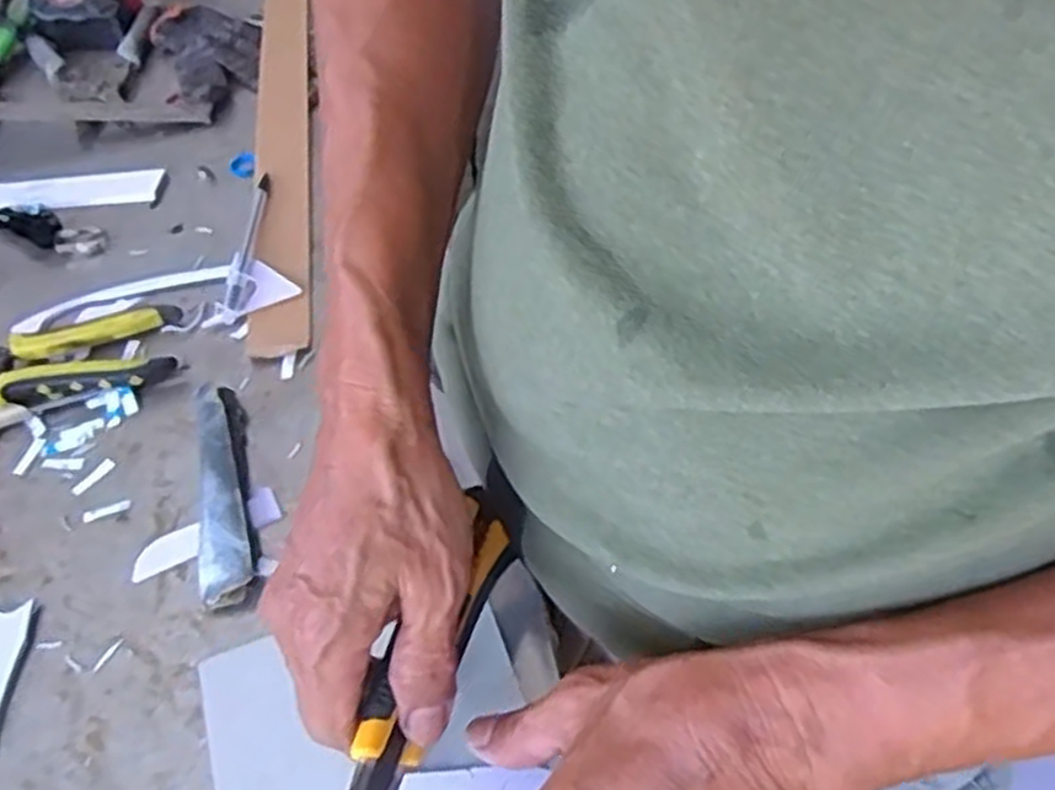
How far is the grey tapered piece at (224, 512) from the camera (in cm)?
47.6
